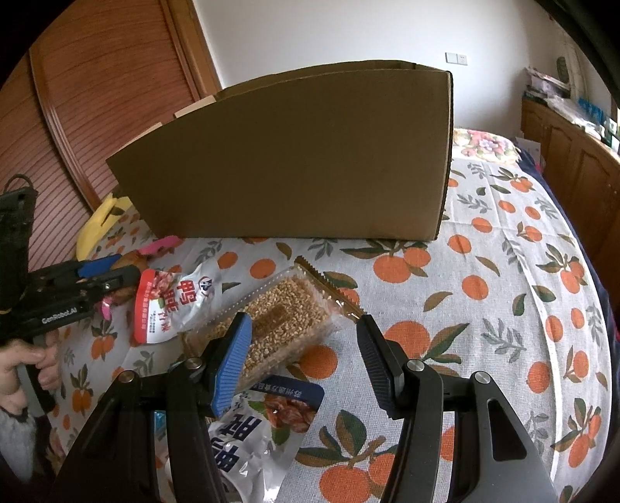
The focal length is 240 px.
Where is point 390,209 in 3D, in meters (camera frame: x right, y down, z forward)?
(0.059, -0.032, 0.153)

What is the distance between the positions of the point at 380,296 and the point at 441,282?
4.4 centimetres

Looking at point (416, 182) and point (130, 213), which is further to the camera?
point (130, 213)

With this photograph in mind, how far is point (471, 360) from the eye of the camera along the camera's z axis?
100mm

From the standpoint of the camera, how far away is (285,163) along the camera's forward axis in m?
0.14

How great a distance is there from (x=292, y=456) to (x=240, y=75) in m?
2.30

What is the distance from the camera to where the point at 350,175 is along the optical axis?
0.14 meters

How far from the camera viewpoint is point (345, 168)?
0.14 m

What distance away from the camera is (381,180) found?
5.42 inches

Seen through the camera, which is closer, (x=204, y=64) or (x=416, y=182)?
(x=416, y=182)

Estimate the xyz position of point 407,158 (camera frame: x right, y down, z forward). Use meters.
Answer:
(0.061, -0.057, 0.121)

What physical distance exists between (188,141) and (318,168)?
9.6cm

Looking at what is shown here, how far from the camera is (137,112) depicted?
0.63m

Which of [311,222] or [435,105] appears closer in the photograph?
[435,105]

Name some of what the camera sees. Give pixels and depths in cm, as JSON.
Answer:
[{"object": "tablecloth", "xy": [503, 278], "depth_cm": 12.6}, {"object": "duck snack pouch", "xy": [174, 305], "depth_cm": 16.4}, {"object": "grain bar packet", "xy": [279, 325], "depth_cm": 12.8}, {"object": "cardboard box", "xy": [295, 162], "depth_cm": 14.3}]

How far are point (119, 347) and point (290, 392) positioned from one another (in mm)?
166

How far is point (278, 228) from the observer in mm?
196

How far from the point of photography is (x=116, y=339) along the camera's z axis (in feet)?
0.53
